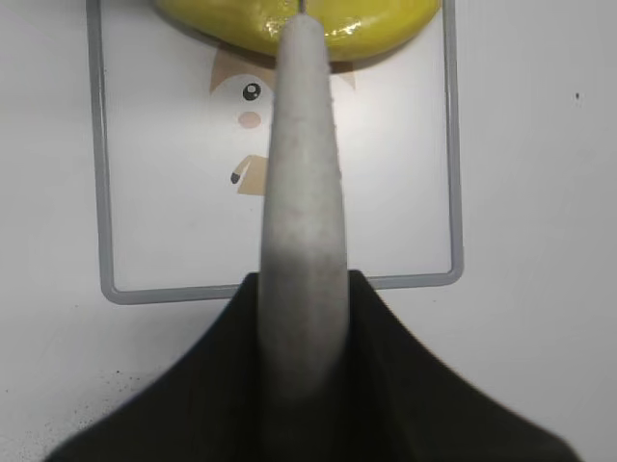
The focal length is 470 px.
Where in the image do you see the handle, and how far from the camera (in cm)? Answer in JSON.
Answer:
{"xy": [301, 192], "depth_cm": 9.8}

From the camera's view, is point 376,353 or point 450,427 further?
point 376,353

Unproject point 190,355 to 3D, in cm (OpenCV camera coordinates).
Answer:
(-2.1, 2.5, 8.2)

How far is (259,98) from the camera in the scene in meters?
0.29

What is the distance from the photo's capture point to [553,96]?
1.008 ft

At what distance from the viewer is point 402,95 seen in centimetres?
29.9

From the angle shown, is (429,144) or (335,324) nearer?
(335,324)

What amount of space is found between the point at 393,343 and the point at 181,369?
0.04 m

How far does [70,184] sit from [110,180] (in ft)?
0.08

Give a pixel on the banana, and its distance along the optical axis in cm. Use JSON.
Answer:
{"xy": [366, 23], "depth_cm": 26.6}

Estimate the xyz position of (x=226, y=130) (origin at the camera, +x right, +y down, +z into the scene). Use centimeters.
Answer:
(-5.2, -5.1, 29.4)

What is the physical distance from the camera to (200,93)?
29.3cm

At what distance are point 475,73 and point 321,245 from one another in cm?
25.4

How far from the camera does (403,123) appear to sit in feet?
0.98

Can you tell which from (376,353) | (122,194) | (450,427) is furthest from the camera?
(122,194)

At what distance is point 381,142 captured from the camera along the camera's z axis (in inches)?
11.75

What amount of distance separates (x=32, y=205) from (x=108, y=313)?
8.1 centimetres

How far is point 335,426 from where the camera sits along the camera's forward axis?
0.283 feet

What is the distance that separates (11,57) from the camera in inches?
11.42
